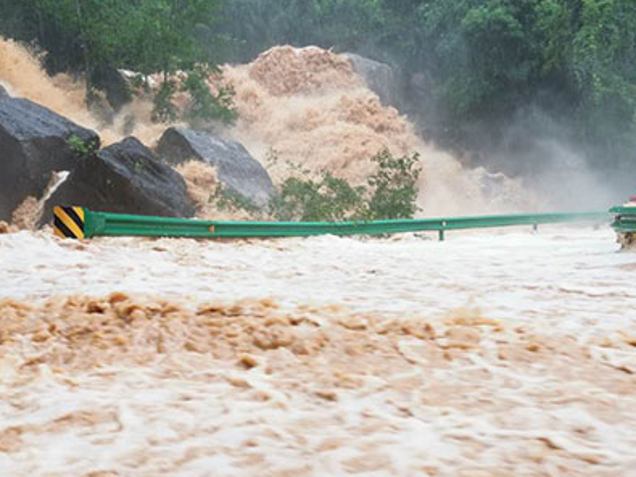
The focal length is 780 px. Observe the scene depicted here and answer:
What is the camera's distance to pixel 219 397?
415cm

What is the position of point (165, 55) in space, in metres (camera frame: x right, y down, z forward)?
(-6.70, -8.00, 33.69)

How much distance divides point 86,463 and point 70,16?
32971 mm

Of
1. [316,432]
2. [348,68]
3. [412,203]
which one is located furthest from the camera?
[348,68]

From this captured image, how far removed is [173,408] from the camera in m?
3.95

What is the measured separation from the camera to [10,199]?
20.1 meters

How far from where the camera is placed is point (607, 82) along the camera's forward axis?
3419 cm

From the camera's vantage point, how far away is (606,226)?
22367mm

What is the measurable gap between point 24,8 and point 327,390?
1370 inches

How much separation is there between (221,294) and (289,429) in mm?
3978

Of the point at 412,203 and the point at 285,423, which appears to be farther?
the point at 412,203

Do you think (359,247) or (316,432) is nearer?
(316,432)

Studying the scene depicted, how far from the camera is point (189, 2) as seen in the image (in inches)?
1411

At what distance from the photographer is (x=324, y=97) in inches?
1445

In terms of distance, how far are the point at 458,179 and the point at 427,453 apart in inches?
1331

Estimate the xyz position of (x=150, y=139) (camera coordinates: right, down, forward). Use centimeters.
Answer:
(-643, -380, 2963)

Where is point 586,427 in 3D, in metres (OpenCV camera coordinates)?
(1.20, 0.84, 3.57)

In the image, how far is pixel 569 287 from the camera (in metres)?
7.67

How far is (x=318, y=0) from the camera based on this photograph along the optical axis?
157ft

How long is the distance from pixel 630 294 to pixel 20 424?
18.1 feet

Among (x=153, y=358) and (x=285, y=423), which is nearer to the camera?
(x=285, y=423)

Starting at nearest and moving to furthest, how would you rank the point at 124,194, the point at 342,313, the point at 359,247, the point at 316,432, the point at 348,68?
1. the point at 316,432
2. the point at 342,313
3. the point at 359,247
4. the point at 124,194
5. the point at 348,68

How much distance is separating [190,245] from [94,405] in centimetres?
833
